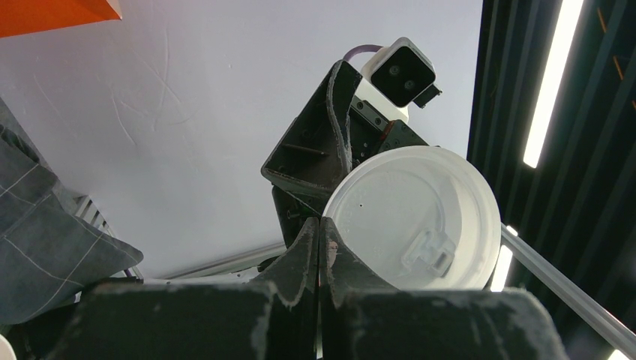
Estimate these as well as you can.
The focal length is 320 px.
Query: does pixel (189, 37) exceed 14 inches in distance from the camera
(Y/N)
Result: Y
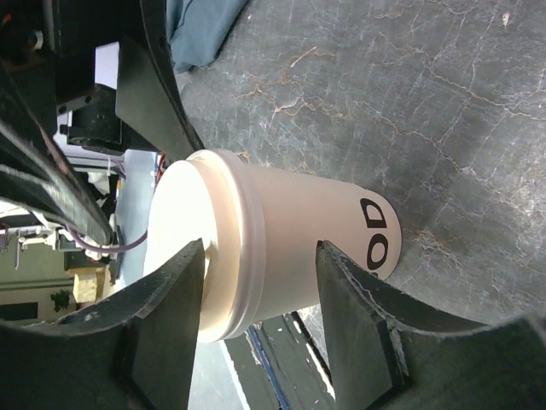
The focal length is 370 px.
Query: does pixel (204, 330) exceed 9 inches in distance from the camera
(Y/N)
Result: N
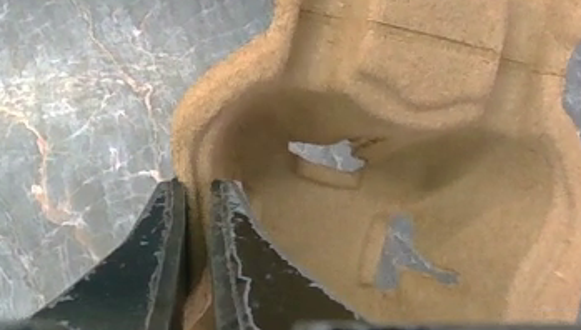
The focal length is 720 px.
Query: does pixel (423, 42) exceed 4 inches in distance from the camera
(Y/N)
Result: Y
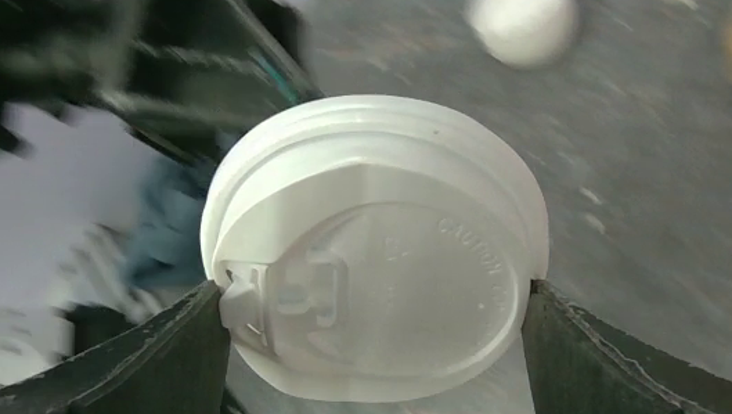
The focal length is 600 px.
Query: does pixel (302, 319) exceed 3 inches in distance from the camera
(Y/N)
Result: Y
